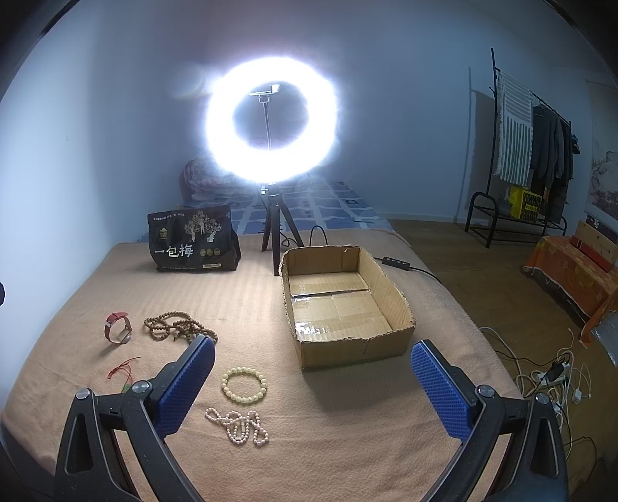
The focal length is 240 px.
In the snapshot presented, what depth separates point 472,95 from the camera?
1.333m

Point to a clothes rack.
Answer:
(529, 154)

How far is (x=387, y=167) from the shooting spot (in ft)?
5.588

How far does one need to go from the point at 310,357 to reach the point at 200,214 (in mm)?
407

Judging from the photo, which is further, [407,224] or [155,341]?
[407,224]

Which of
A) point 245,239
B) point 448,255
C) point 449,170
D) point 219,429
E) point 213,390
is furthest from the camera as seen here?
point 449,170

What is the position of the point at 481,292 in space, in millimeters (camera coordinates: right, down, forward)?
(902, 124, 1022)

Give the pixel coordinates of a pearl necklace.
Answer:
(238, 421)

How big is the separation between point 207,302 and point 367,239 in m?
0.484

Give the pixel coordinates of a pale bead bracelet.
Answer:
[244,385]

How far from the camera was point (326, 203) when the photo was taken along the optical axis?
1.109 metres

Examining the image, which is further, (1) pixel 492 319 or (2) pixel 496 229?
(2) pixel 496 229

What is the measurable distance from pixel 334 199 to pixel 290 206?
270 millimetres

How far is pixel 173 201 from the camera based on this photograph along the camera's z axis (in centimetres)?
109.4

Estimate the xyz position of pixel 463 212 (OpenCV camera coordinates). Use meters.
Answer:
(1.479, -0.546, 1.913)

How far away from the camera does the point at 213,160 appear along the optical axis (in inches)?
43.73

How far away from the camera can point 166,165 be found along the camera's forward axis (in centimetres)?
96.8

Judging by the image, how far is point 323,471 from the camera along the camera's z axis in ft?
0.611

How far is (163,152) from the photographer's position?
3.016ft

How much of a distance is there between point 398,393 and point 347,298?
0.698 ft
